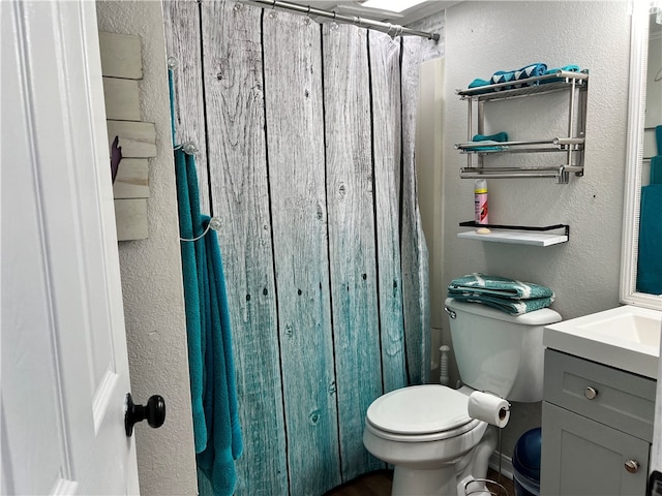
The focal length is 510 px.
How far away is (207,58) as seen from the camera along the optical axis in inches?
65.3

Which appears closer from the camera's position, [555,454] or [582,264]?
[555,454]

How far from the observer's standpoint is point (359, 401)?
221 centimetres

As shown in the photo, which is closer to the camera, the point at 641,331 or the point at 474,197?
the point at 641,331

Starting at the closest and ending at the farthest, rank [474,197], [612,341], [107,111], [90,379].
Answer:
1. [90,379]
2. [107,111]
3. [612,341]
4. [474,197]

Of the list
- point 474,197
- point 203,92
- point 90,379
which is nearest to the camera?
point 90,379

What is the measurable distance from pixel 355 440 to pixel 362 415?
110 mm

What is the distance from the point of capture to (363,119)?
2096 millimetres

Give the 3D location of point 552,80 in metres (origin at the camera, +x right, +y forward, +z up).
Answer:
(0.77, 1.78, 0.58)

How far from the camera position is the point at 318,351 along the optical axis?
6.72 feet

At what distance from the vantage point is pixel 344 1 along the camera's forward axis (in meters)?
2.18

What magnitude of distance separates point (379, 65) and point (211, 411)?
152cm

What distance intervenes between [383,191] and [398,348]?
2.34 feet

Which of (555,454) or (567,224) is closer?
(555,454)

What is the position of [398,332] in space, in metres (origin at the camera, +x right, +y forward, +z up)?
(0.31, 2.31, -0.38)

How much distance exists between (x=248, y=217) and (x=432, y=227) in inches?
39.8

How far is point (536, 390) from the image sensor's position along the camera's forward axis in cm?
189

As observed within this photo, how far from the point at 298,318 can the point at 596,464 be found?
1.08m

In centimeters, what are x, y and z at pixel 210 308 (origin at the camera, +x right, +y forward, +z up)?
(-29, 125, -15)

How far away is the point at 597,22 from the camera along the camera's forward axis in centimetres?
175

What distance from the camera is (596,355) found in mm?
1391

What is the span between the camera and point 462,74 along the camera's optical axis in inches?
88.0

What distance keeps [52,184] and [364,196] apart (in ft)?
5.63
